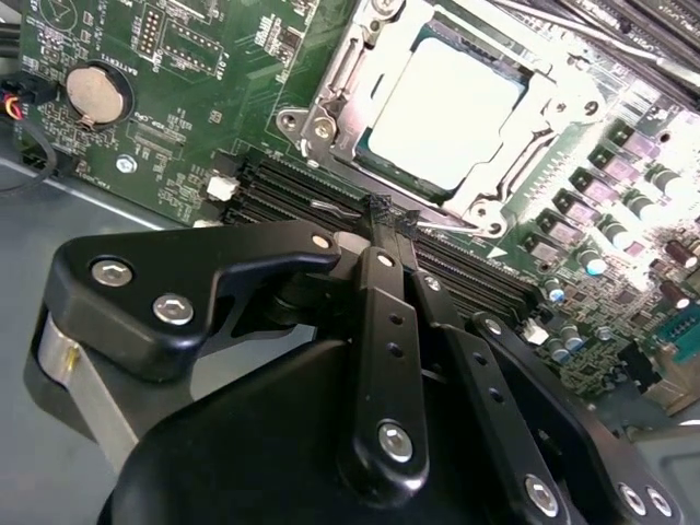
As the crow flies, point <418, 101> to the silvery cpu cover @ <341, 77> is 3 centimeters.
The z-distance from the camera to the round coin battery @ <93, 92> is 15 centimeters.
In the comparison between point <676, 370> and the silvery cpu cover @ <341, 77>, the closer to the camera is the silvery cpu cover @ <341, 77>.
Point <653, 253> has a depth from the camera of 18 centimeters.
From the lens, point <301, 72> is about 15 centimeters away.
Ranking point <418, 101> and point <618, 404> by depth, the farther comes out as point <618, 404>.
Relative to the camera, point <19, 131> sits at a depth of 17 centimeters.
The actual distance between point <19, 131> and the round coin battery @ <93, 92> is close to 4 centimeters.
